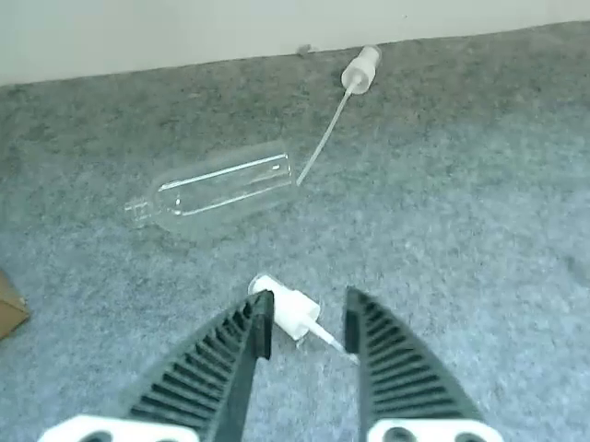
The camera is separated from the spot at (276,159) by 31.3 cm.
In this image, the depth of the thin dip tube at (331,337) is roughly 23.8 cm.
The depth of the spot at (365,119) is 32.4 cm.
Measured in 3D, the distance from the thin dip tube at (331,337) to the spot at (67,309) is 17.1 cm.
Relative to the camera, the spot at (241,218) sits at a depth of 29.0 cm.
The distance from the camera to the spot at (344,233) is 27.5 cm.
Between the spot at (145,320) and the spot at (91,138), the nearer to the camera turns out to be the spot at (145,320).
